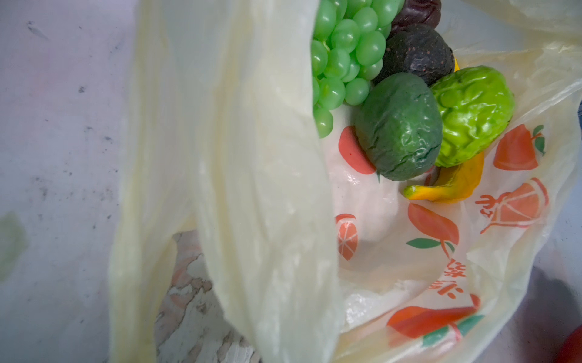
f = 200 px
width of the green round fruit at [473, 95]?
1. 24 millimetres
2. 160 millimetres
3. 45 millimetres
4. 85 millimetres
3

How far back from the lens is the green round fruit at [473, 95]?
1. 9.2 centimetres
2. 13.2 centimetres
2

